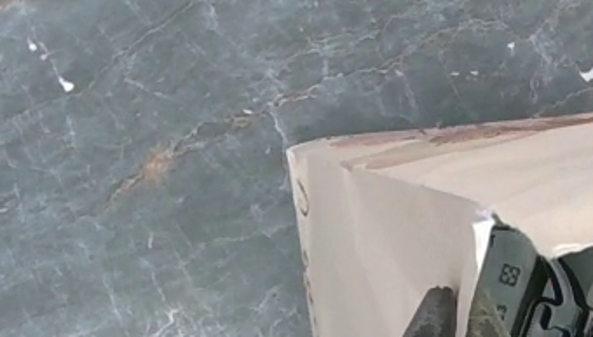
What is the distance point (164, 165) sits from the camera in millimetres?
394

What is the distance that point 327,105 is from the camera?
0.398m

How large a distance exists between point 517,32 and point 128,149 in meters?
0.210

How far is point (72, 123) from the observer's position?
39.8 cm

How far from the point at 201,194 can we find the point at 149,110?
48mm

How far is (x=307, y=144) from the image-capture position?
0.384 metres

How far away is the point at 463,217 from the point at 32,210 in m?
0.306

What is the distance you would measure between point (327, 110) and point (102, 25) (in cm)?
11.6

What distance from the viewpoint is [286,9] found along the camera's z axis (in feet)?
1.332

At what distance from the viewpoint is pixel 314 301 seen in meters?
0.350

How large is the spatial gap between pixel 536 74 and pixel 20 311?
0.928 feet

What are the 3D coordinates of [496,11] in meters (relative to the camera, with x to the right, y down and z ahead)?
(0.109, -0.087, 0.405)

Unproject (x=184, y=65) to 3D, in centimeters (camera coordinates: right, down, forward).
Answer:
(-5.3, -5.1, 40.1)

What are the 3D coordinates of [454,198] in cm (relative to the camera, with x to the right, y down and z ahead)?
(2.7, 0.5, 12.8)

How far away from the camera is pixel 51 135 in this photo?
15.62 inches

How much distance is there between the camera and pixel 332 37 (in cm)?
40.4

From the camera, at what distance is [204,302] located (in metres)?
0.383

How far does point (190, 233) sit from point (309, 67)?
0.337 feet
